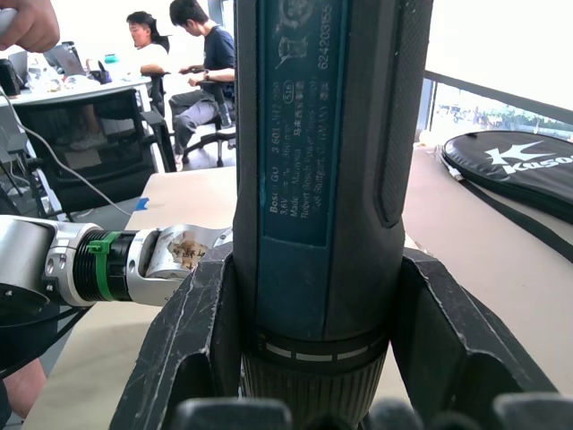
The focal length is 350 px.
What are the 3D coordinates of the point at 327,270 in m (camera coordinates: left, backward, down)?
(-0.007, -0.067, 0.012)

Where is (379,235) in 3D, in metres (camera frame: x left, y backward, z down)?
(-0.017, -0.067, 0.005)

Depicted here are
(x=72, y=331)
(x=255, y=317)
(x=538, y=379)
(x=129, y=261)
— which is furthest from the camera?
(x=72, y=331)

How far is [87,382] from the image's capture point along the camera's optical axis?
0.969 ft

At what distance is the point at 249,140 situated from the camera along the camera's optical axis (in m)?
0.065

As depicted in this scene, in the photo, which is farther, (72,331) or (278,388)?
(72,331)

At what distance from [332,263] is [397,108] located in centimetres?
3.0

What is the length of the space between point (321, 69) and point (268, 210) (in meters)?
0.026

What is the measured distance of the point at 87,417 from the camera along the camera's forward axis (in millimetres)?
268

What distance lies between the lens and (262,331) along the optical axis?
0.076 m

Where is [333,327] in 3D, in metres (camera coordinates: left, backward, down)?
(-0.009, -0.072, 0.024)

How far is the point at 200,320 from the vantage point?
62 millimetres

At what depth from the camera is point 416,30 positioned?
5.9cm

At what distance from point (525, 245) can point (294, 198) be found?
472 millimetres

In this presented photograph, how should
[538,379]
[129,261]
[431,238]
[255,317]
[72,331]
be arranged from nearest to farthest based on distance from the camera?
[538,379] → [255,317] → [129,261] → [72,331] → [431,238]

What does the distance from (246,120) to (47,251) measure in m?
0.286

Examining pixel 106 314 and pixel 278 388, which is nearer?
pixel 278 388

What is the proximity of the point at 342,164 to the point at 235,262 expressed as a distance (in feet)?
0.109

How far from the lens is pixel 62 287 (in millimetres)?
270

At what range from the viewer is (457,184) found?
59.4 cm

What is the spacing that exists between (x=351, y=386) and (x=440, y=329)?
0.028 metres

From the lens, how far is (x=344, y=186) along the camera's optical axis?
0.203 feet

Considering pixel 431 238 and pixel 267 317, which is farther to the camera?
pixel 431 238
